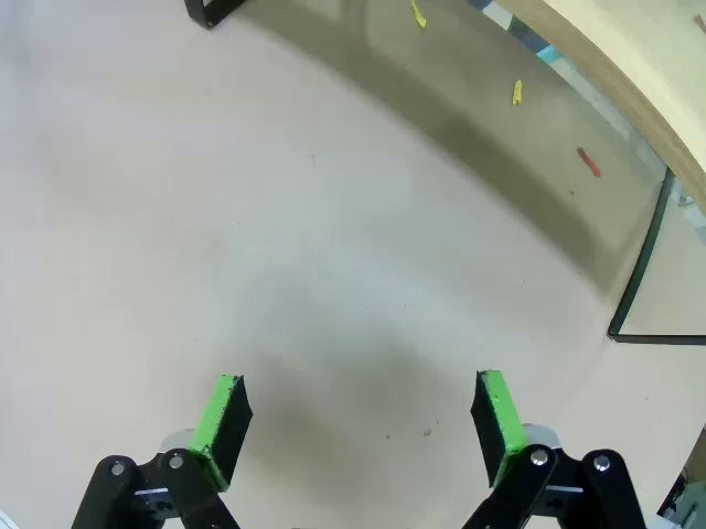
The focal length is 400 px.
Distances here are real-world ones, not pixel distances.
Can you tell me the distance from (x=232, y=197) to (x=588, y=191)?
269 millimetres

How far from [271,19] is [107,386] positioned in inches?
11.42

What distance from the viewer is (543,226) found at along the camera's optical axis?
26.9 centimetres

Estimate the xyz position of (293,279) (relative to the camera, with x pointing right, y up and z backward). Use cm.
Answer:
(-3.6, -0.5, -24.5)

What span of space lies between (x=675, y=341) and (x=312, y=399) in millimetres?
243

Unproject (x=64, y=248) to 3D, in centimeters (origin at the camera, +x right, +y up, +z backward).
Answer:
(-20.0, 1.6, -22.7)

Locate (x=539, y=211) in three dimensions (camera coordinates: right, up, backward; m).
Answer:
(0.138, 0.045, -0.270)

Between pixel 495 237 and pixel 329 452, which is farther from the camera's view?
pixel 495 237

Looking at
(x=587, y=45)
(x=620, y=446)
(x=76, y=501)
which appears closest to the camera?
(x=587, y=45)

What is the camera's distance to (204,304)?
23.7 cm

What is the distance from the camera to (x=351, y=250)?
0.823 ft

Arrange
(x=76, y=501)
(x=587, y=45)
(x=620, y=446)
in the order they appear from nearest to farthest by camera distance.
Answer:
(x=587, y=45)
(x=76, y=501)
(x=620, y=446)

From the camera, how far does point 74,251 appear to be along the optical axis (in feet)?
0.748

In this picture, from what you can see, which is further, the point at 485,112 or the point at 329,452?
the point at 485,112

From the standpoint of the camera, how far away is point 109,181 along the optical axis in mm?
235

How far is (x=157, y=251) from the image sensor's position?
236mm

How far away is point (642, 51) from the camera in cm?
10.7

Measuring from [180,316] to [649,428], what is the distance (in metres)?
0.394

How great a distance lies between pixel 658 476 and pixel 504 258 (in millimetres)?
283

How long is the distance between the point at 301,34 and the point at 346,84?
0.184 feet

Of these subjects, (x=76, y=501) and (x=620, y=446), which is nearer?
(x=76, y=501)

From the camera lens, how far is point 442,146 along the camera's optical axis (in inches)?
10.41

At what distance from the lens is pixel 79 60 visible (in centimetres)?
23.8
